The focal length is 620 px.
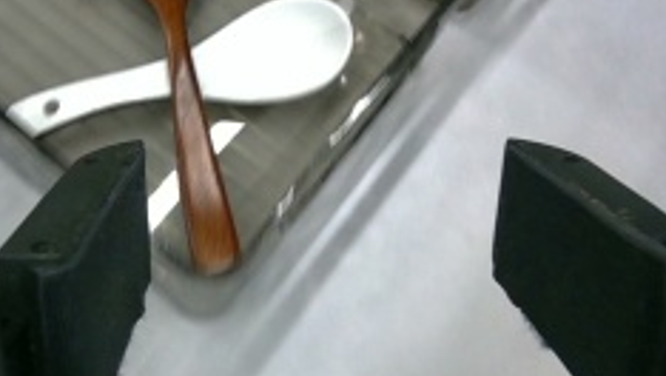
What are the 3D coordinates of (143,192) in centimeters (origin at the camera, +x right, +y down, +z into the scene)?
(-2.9, 0.1, 9.3)

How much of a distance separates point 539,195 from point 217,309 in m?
0.148

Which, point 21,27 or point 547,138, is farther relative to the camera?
point 547,138

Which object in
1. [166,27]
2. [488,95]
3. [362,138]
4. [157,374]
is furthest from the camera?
[488,95]

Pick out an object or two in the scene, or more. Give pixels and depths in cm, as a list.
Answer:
- white ceramic spoon (220, 64): 23.2 cm
- glossy brown wooden spoon (172, 41): 22.6 cm

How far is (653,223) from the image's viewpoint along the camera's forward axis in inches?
3.09

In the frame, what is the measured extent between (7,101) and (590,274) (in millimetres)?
215

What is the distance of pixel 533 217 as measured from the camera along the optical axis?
3.71 inches

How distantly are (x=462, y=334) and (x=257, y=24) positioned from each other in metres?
0.140

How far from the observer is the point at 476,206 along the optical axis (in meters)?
0.252

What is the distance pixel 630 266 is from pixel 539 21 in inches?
9.48

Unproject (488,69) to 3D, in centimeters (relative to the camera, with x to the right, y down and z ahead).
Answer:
(6.8, -5.3, 27.7)

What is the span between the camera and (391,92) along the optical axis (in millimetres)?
262

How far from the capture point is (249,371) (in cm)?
21.1

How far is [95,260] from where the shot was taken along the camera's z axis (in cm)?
7.3

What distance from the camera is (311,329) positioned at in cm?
22.1

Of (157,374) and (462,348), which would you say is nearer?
(157,374)

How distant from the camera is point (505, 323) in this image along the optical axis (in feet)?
0.778
